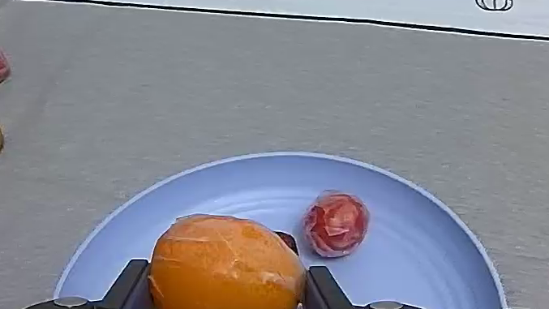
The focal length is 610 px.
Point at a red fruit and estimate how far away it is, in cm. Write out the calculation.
Pixel: (336, 223)
Opposite edges: (312, 247), (359, 200)
Apparent size = √((359 − 312)² + (247 − 200)²) = 66 px
Real size ≈ 3.1 cm
Distance from the camera = focal length × real size / apparent size = 610 × 3.1 / 66 = 28.7 cm
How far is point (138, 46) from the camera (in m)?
0.460
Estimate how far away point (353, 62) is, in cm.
41.8
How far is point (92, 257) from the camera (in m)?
0.283
